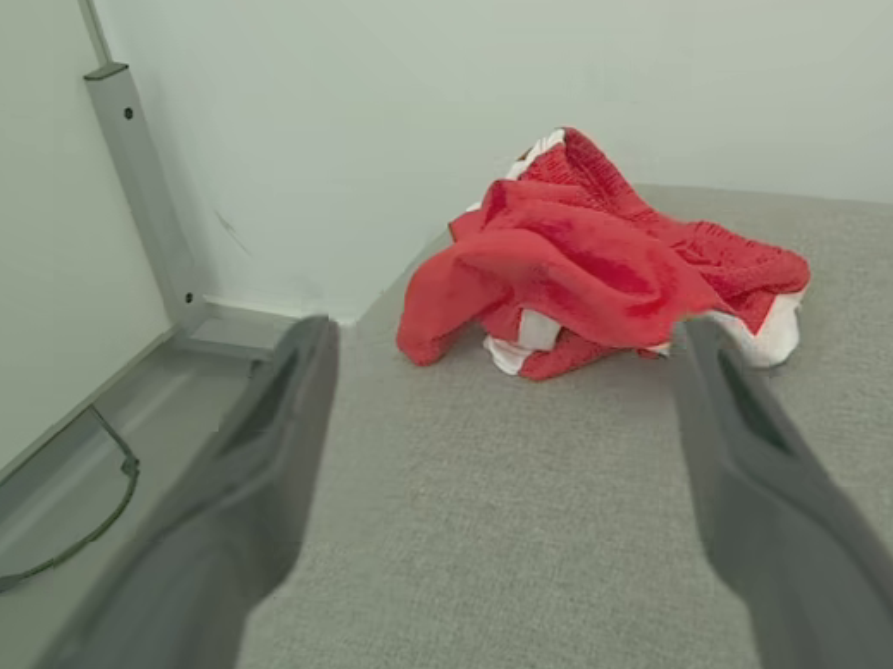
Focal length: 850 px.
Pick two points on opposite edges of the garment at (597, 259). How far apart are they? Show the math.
Real size ≈ 16.4 cm
Endpoints: (447, 241), (808, 286)
Size in pixels = √((808 - 447)² + (286 - 241)²) = 364 px
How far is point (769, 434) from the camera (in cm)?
8.7
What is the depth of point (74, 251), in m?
0.809
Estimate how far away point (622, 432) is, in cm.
33.7
